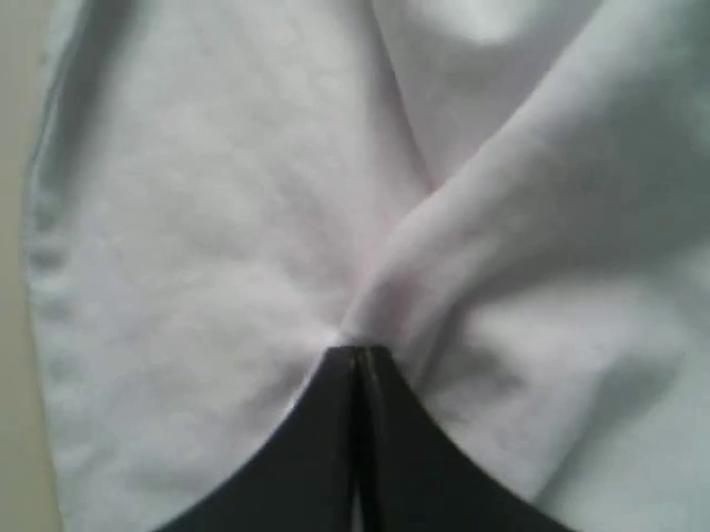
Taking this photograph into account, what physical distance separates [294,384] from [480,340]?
43 millimetres

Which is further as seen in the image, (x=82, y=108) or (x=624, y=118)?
(x=82, y=108)

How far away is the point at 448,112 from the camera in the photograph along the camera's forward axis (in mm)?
132

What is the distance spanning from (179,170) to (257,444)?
2.72 inches

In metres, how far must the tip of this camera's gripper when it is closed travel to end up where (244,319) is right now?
0.032

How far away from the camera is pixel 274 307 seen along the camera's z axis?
12.9 cm

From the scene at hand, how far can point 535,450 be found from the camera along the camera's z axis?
116mm

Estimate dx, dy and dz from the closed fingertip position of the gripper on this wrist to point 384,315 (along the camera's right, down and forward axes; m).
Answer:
(0.005, -0.015, 0.004)

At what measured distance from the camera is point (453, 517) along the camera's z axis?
6.0 centimetres

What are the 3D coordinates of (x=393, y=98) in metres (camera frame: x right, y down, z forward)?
(0.010, -0.036, 0.137)

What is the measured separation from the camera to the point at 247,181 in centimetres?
13.5

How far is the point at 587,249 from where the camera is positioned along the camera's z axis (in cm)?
12.4

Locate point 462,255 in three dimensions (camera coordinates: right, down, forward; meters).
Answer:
(0.024, 0.003, 0.122)

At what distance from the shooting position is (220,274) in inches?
5.21

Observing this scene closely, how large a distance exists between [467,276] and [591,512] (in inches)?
2.20

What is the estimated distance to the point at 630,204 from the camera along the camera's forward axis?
123mm

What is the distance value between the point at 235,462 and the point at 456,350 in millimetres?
56

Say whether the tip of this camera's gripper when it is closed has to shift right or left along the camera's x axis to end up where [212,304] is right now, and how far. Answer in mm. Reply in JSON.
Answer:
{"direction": "left", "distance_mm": 35}

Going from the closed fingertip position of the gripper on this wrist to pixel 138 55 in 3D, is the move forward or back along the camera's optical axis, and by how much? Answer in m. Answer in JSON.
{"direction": "forward", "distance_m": 0.023}

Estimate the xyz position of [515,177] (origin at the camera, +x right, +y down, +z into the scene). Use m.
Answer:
(0.036, -0.014, 0.120)

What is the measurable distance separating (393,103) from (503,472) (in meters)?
0.088

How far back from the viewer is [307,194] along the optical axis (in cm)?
13.3

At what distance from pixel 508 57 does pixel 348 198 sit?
49 mm
